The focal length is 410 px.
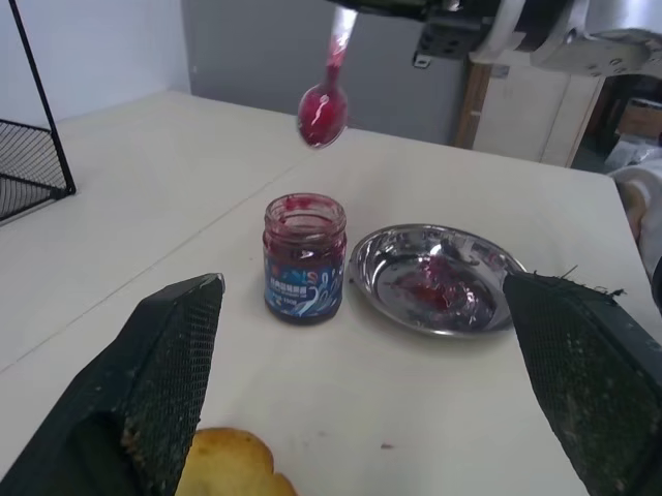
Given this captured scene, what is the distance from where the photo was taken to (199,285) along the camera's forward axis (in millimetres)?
86

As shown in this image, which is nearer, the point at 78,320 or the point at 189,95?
the point at 78,320

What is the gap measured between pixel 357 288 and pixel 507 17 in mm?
201

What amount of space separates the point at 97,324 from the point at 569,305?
28.5cm

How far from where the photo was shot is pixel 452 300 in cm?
31.5

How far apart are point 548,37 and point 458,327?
0.19 m

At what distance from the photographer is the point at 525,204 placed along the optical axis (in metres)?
0.48

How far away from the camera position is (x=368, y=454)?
0.686 feet

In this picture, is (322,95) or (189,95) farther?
(189,95)

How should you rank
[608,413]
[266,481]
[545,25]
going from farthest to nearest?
[545,25]
[266,481]
[608,413]

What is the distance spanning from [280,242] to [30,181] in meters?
0.35

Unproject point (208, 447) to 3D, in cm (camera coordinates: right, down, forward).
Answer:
(-5.5, 8.9, 18.6)

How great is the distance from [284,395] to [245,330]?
60 mm

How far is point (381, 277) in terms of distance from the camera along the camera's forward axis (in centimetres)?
33.3

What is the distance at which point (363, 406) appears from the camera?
233mm

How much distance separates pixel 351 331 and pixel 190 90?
0.75m

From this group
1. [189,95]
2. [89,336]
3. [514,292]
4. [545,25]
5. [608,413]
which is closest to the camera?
[608,413]

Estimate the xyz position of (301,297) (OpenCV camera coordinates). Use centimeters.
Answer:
(-1.9, 2.9, 26.5)

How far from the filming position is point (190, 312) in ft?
0.26

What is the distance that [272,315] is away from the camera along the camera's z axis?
0.953 feet

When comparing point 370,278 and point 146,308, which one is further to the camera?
point 370,278

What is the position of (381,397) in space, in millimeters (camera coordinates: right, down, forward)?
(30, 85, 239)

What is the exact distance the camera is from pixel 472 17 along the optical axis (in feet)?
0.70
